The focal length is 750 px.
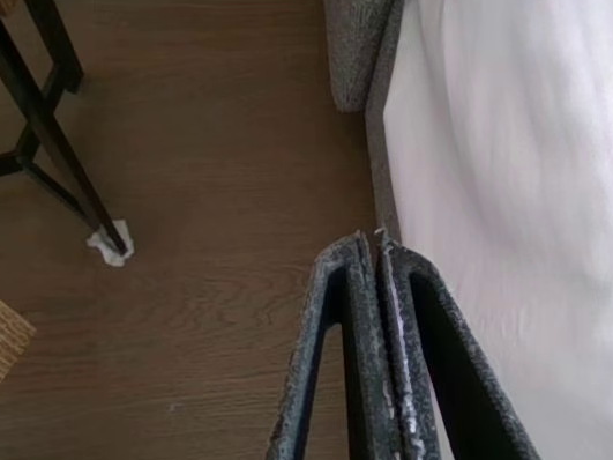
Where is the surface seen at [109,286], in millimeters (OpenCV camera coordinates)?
(-211, 61, 786)

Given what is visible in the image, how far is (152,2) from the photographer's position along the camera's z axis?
3.014ft

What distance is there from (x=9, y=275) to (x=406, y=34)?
51.3 centimetres

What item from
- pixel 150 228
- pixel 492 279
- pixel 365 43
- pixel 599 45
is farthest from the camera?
pixel 150 228

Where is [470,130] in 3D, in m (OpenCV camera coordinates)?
(0.076, -0.046, 0.352)

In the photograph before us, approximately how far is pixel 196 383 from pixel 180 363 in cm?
2.7

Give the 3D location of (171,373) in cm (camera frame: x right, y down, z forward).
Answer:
(-14.1, 15.0, 75.9)

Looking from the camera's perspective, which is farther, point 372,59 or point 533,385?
point 372,59

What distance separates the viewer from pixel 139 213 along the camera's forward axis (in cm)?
81.6

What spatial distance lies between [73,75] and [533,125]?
689 millimetres

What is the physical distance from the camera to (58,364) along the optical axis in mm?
761

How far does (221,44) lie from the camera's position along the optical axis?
900 mm

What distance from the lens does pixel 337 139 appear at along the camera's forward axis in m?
0.85

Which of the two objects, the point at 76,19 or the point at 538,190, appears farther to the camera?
the point at 76,19

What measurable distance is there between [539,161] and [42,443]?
632mm

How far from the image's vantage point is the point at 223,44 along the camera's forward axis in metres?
0.90

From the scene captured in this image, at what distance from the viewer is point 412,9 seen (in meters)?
0.50

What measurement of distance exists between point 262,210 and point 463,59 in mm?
481

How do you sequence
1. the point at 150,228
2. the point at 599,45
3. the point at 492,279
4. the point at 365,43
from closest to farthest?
the point at 599,45, the point at 492,279, the point at 365,43, the point at 150,228

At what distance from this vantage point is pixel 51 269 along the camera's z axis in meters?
0.79

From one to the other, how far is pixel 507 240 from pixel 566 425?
3.27 inches

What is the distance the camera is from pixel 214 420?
745mm

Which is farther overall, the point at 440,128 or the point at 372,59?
the point at 372,59
